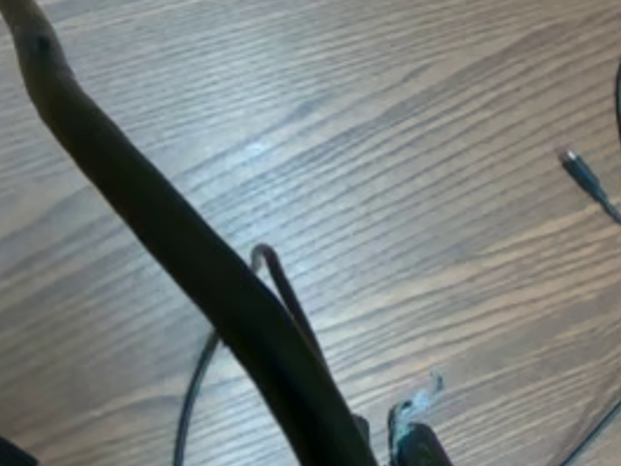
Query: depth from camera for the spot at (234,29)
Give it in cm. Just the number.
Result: 44.6
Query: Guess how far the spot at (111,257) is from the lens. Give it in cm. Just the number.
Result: 42.5
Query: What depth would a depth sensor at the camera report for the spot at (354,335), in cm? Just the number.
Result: 44.7
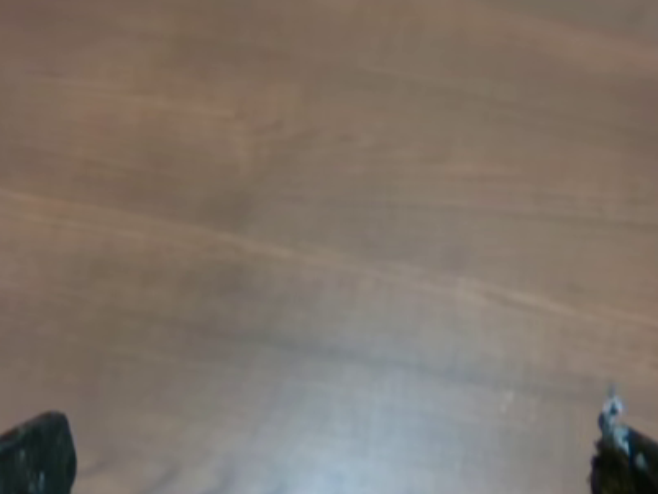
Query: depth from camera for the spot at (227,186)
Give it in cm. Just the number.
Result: 41.3
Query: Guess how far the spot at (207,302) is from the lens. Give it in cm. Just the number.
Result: 35.9
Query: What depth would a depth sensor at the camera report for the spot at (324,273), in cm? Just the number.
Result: 38.4
